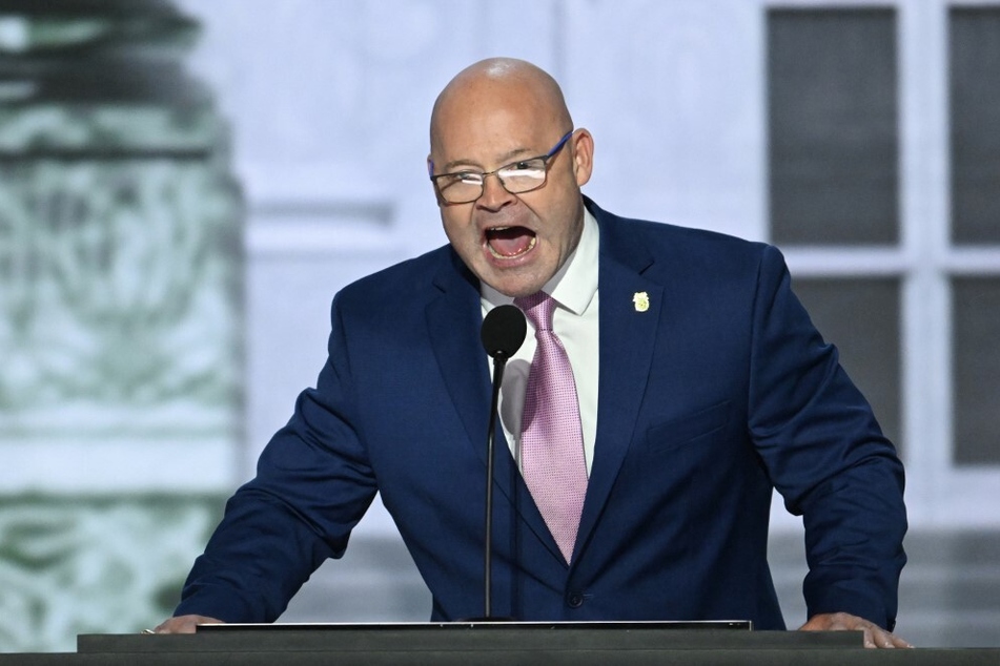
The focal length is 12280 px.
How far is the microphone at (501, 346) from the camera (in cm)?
1332.3
